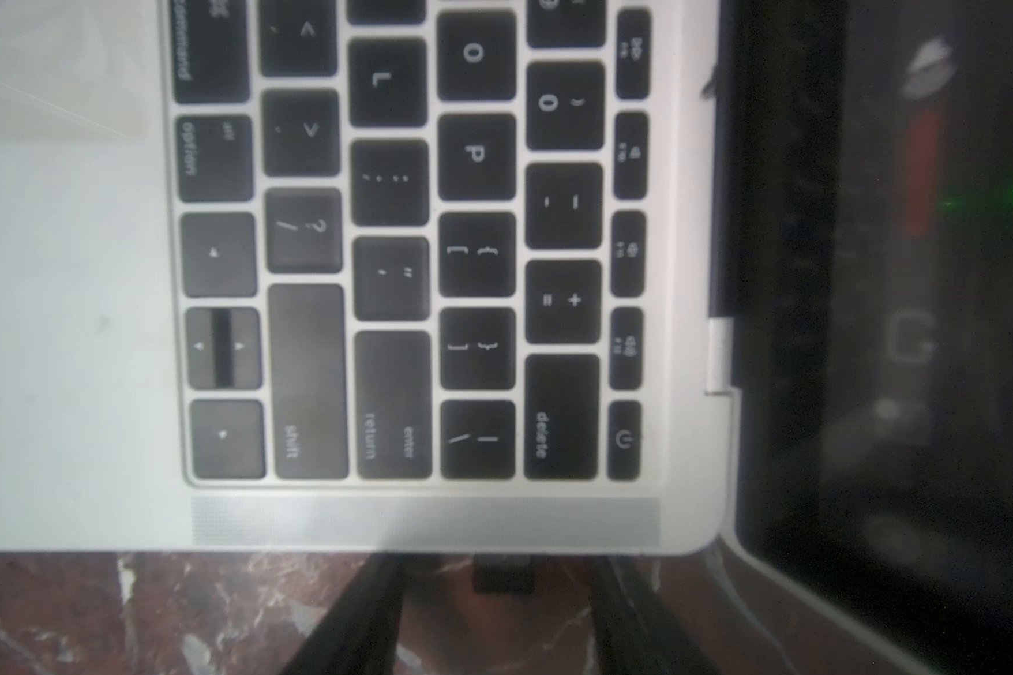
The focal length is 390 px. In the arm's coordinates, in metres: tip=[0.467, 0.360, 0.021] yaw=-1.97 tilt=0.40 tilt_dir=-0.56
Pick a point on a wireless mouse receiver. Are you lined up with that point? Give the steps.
Wireless mouse receiver: at (502, 573)
Spot straight below the gripper: (498, 563)
Offset right in the image ~ 0.001 m
Offset up in the image ~ 0.001 m
Image right, in the arm's axes = (cos(yaw), sin(yaw)) = (cos(-1.97), sin(-1.97)) = (-0.389, -0.921)
Image up, in the arm's axes = (-sin(yaw), cos(yaw)) = (0.921, -0.389)
Move = offset right * image right + offset up * image up = 0.001 * (-0.389, -0.921) + 0.001 * (0.921, -0.389) = (0.001, -0.001) m
Target = tip + move = (0.467, 0.360) + (0.001, -0.001) = (0.468, 0.359) m
Length of the move = sqrt(0.001**2 + (-0.001)**2) = 0.001 m
Lined up (within 0.02 m)? 0.001 < 0.02, so yes
